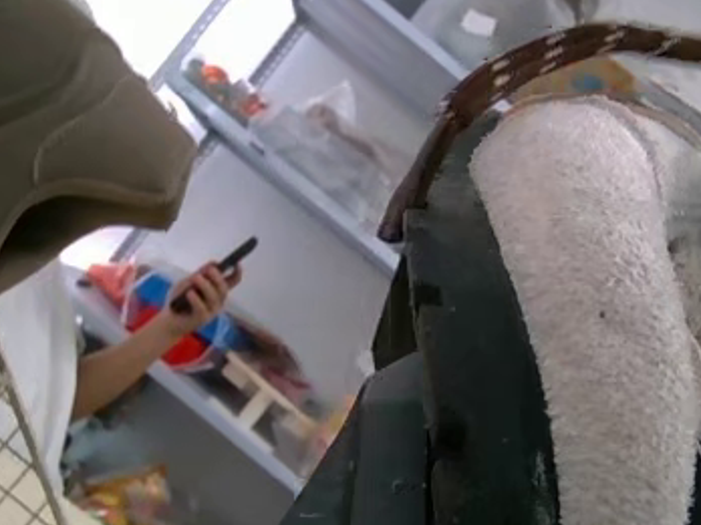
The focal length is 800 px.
By my estimate, the point at (635, 274) is 0.065 metres from the camera.
Taking depth into account, the point at (609, 202) and the point at (695, 214) are 0.034 metres apart.
The distance between the lens and the point at (609, 202) is 0.071 metres.
Of the point at (695, 214) and the point at (415, 483), the one farther from the camera is the point at (695, 214).
From the point at (520, 433) to the point at (635, 274) it is 0.017 metres.
